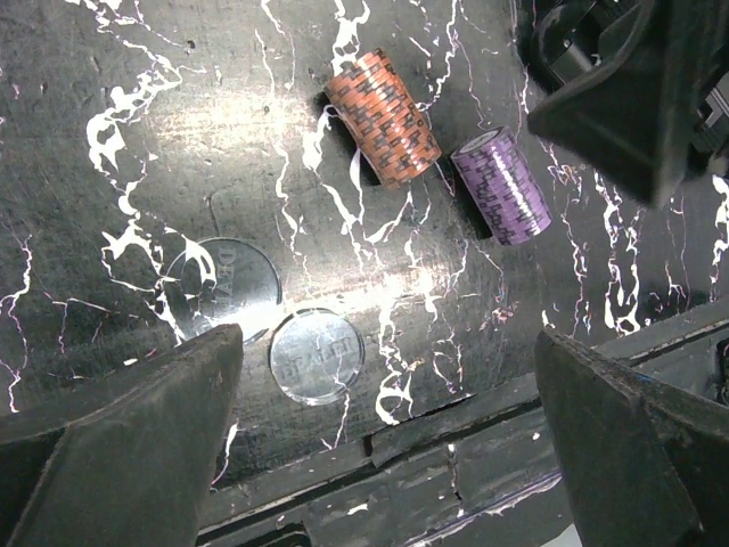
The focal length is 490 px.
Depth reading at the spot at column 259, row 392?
Its depth is about 29.6 cm.
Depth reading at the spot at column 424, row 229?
Its depth is about 32.2 cm.
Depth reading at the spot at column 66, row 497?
Its depth is about 7.2 cm.
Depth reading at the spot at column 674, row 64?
Its depth is about 14.7 cm.
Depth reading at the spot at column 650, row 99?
Its depth is about 17.3 cm.
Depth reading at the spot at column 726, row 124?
Its depth is about 35.3 cm.
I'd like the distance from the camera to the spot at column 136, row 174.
It's about 26.0 cm away.
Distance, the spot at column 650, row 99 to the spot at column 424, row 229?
Best guess: 16.7 cm.
